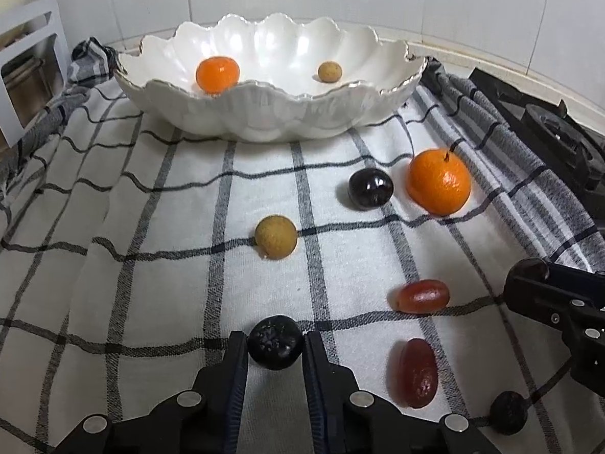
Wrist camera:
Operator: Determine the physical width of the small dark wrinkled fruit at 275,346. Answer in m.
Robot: Roughly 0.02 meters.
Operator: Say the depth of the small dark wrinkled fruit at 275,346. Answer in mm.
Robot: Roughly 114 millimeters.
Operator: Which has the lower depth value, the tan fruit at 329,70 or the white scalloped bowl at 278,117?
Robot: The white scalloped bowl.
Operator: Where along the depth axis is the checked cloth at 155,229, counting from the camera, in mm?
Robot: Roughly 182 millimeters.
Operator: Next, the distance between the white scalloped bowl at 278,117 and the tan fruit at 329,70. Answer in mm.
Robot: Roughly 165 millimeters.
